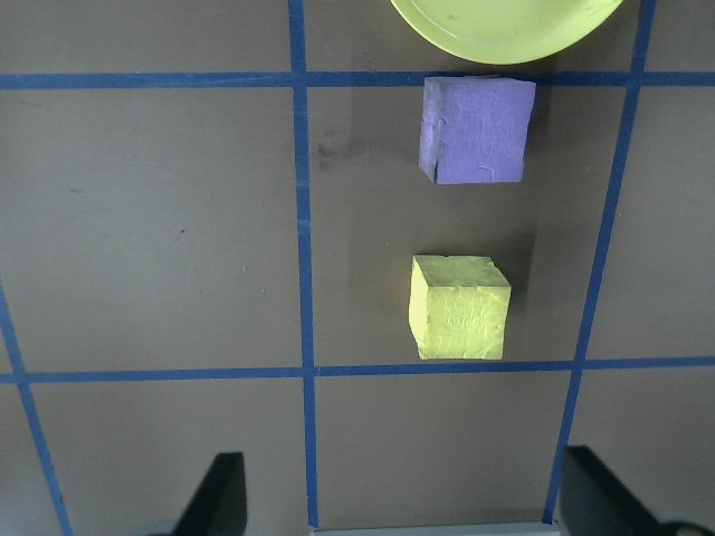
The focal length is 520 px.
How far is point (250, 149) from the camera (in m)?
0.374
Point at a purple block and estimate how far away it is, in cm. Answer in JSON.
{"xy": [475, 120], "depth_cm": 31.6}
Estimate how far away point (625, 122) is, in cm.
37.8
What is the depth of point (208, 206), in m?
0.389
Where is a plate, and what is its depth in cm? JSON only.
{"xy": [499, 32], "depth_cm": 34.7}
